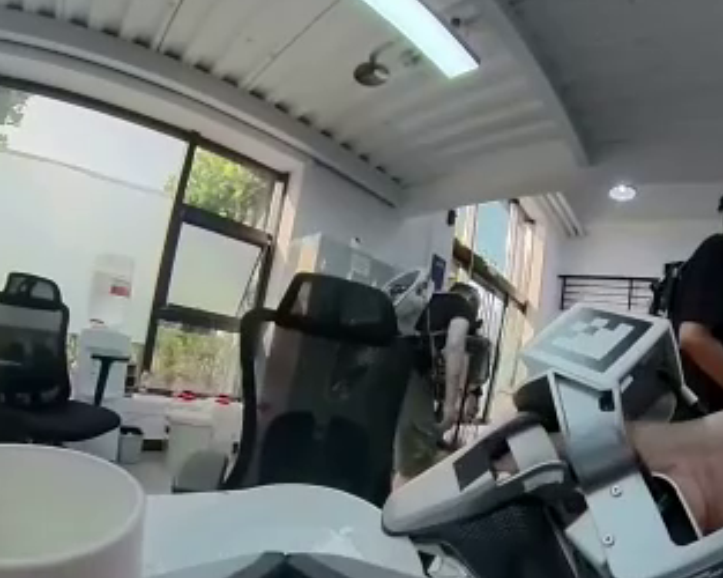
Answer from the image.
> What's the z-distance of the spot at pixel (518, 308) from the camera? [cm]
602.3 cm
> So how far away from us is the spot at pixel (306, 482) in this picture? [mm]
835 mm
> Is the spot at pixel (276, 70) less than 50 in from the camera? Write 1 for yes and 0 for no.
0
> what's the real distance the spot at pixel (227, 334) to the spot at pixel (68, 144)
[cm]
198.5 cm
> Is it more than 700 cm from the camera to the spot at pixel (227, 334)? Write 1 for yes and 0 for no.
0
